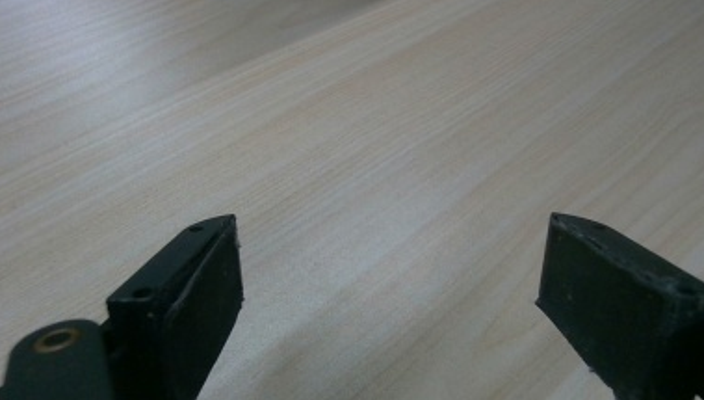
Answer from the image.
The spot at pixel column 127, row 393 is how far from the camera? around 2.6 in
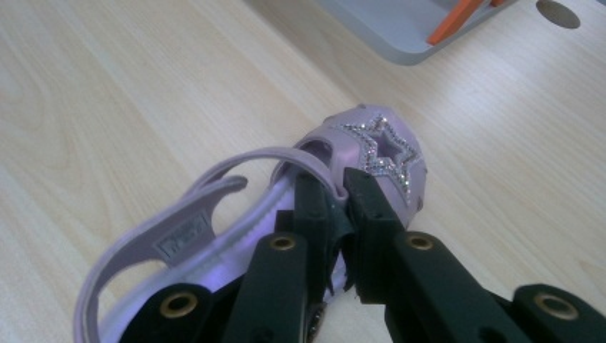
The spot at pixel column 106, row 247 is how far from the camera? around 5.6 in
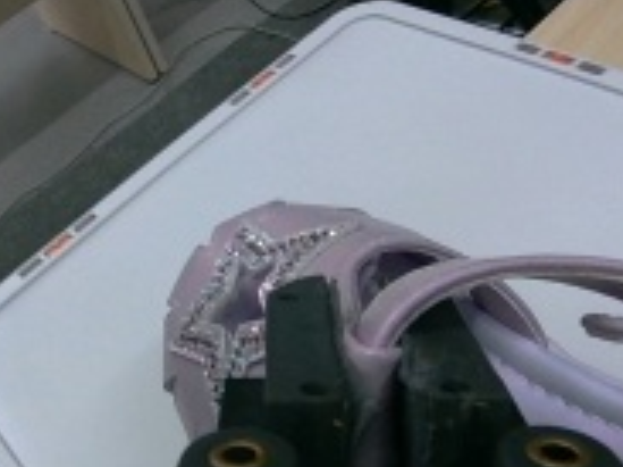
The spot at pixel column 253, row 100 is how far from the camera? around 12.3 in
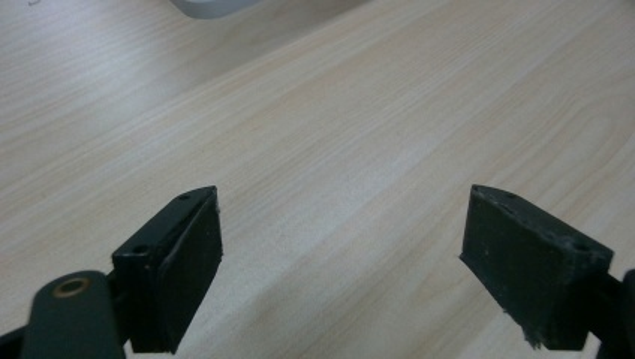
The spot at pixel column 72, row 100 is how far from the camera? around 7.1 in
